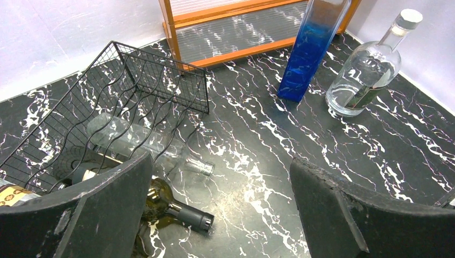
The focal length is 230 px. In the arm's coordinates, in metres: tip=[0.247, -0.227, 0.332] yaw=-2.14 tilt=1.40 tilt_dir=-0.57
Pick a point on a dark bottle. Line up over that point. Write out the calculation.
Dark bottle: at (163, 206)
Spot straight below the gripper: (216, 228)
Gap right in the image ~ -0.087 m
Gap up in the image ~ 0.023 m
Image right, in the arm's axes = (cos(yaw), sin(yaw)) = (cos(-2.14), sin(-2.14)) = (-0.539, -0.842)
Image up, in the arm's axes = (-sin(yaw), cos(yaw)) = (0.842, -0.539)
Move = gap right * image right + gap up * image up = -0.087 * (-0.539, -0.842) + 0.023 * (0.842, -0.539) = (0.066, 0.061) m
Goal = tip + move = (0.247, -0.227) + (0.066, 0.061) = (0.313, -0.166) m
Distance to move = sqrt(0.066**2 + 0.061**2) = 0.090 m
Already lined up (within 0.02 m)? 0.090 >= 0.02, so no
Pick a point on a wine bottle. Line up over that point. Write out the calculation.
Wine bottle: at (370, 69)
Spot straight below the gripper: (216, 228)
Gap right in the image ~ 0.283 m
Gap up in the image ~ 0.257 m
Image right, in the arm's axes = (cos(yaw), sin(yaw)) = (cos(-2.14), sin(-2.14)) = (-0.539, -0.842)
Image up, in the arm's axes = (-sin(yaw), cos(yaw)) = (0.842, -0.539)
Move = gap right * image right + gap up * image up = 0.283 * (-0.539, -0.842) + 0.257 * (0.842, -0.539) = (0.064, -0.377) m
Goal = tip + move = (0.247, -0.227) + (0.064, -0.377) = (0.311, -0.604) m
Distance to move = sqrt(0.064**2 + (-0.377)**2) = 0.382 m
Already lined up (within 0.02 m)? 0.382 >= 0.02, so no
